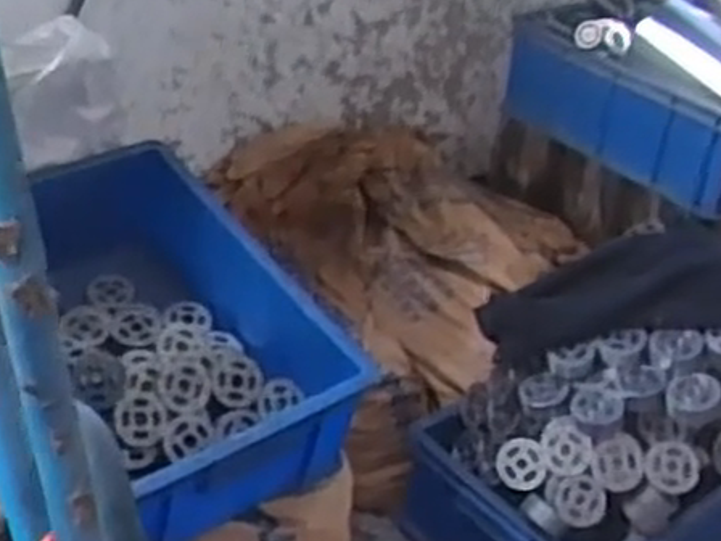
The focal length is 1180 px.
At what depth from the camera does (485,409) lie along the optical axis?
1.334 metres

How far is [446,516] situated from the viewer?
1.338 metres

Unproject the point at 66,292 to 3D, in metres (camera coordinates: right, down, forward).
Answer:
(-0.305, 0.023, 1.215)

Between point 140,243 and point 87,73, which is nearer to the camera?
point 87,73

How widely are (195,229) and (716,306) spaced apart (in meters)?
0.554

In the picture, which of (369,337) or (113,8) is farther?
(369,337)

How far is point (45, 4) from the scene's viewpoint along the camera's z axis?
1.195m

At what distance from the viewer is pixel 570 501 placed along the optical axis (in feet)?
4.066

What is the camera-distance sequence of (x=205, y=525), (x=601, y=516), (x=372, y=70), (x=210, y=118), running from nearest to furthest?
(x=205, y=525) → (x=601, y=516) → (x=210, y=118) → (x=372, y=70)

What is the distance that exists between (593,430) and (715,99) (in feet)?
1.644

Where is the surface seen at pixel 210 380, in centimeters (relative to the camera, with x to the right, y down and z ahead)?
(-15.0, 11.0, 117.5)

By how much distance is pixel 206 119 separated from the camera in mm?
1475

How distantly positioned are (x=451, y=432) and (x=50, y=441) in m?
0.847

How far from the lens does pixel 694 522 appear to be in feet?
4.380

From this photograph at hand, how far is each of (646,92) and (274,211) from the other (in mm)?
524

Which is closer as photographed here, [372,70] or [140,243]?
[140,243]

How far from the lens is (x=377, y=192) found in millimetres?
1679

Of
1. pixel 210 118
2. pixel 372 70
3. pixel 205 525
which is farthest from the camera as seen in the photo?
pixel 372 70

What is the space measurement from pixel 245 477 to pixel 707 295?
1.750 feet

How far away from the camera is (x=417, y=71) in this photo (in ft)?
5.729

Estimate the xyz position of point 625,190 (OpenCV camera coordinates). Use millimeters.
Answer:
(388, -117, 1739)

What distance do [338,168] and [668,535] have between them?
65.1 cm

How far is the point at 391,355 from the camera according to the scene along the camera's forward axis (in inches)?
60.43
